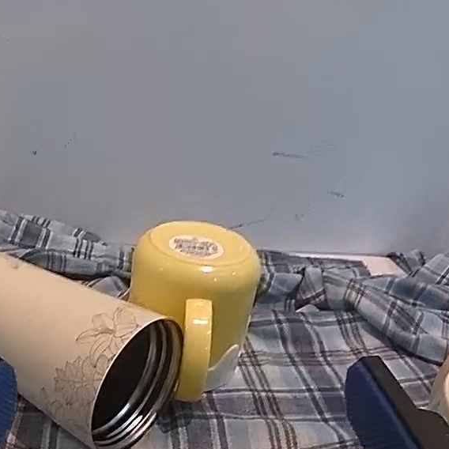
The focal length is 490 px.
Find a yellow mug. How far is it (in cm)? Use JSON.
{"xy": [192, 271], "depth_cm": 28.5}
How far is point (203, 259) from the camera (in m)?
0.292
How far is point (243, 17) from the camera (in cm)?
43.3
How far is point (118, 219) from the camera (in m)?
0.489
